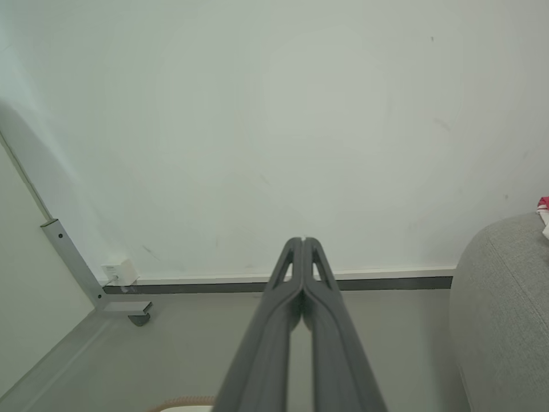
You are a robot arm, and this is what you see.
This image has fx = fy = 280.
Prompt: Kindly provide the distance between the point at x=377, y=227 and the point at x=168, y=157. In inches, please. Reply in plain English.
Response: roughly 22.7 inches

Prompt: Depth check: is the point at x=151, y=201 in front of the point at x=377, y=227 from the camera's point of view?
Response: No.

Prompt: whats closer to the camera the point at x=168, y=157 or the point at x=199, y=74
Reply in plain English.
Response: The point at x=199, y=74.

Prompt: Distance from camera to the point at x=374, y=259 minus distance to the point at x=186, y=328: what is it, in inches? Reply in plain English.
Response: Roughly -4.5 inches.

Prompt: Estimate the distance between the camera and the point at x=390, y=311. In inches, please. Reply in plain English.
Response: 27.0 inches from the camera.

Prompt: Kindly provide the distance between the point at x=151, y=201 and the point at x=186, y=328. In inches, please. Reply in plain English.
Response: The distance is about 15.4 inches.

